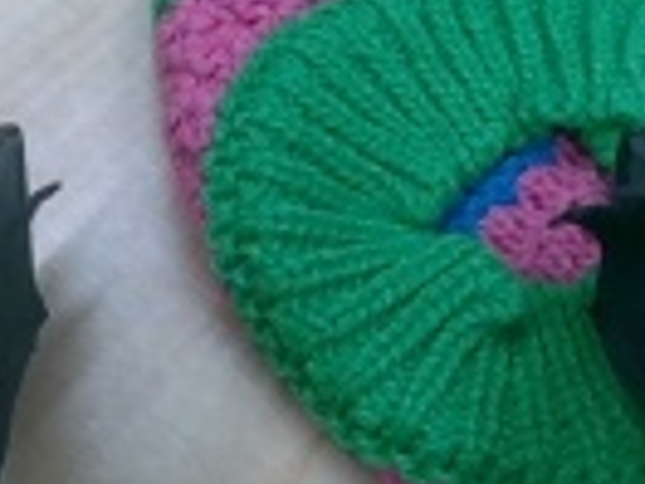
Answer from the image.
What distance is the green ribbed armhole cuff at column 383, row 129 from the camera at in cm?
approx. 10.0 cm
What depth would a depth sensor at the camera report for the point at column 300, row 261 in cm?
approx. 9.4 cm
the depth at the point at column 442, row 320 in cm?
approx. 9.3 cm
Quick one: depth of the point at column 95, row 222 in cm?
approx. 11.2 cm
